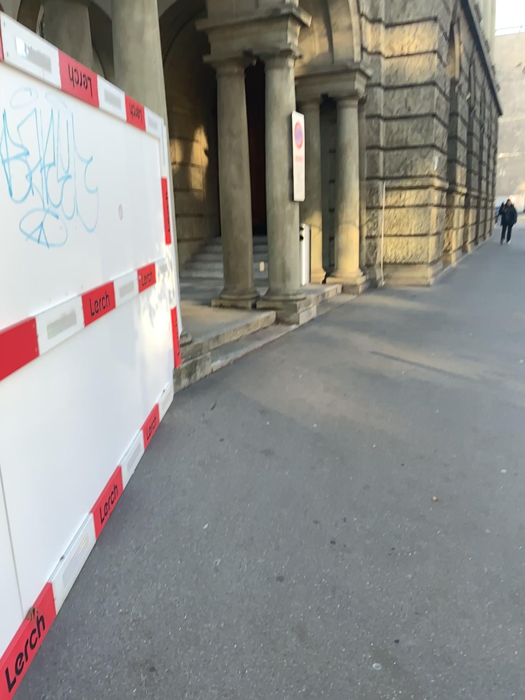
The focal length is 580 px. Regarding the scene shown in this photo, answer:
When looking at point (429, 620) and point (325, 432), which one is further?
point (325, 432)

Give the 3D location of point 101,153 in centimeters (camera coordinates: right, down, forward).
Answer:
(-81, -95, 294)

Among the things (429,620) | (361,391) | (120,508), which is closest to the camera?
(429,620)

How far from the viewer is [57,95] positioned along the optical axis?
7.75ft

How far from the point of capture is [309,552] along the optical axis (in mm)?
2605

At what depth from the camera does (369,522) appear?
2.85 metres

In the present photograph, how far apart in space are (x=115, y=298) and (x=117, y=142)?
2.85 ft

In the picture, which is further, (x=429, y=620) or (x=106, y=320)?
(x=106, y=320)

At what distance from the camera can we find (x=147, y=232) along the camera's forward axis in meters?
4.07

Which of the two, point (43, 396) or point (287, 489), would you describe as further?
point (287, 489)

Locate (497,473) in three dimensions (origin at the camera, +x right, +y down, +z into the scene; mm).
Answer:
(1350, 747, 3330)

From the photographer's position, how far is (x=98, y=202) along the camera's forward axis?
2891mm

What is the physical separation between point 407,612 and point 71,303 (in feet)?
6.04

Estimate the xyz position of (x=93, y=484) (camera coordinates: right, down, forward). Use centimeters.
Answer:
(-79, 66, 273)

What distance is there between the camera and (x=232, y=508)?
9.86 ft

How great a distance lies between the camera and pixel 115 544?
8.86 ft

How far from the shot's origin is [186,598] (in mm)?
2312

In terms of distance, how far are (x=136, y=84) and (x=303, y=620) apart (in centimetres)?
398

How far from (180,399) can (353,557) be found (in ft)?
8.06

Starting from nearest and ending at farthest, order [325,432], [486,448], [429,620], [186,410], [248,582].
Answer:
1. [429,620]
2. [248,582]
3. [486,448]
4. [325,432]
5. [186,410]

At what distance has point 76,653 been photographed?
205 cm

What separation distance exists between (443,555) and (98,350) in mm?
1871

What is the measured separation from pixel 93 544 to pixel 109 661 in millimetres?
747
